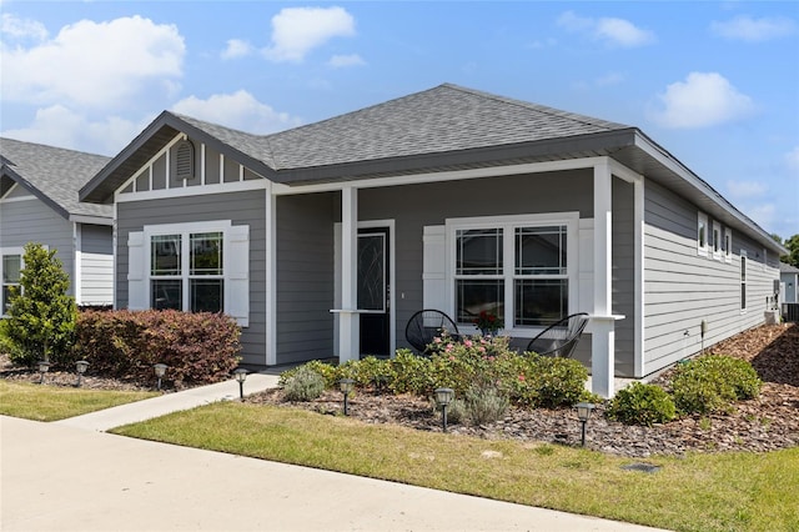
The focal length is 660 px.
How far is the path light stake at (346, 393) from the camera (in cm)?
695.3
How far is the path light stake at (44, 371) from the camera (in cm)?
959.4
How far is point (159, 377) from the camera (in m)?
8.480
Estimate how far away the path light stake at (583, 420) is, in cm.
560.9
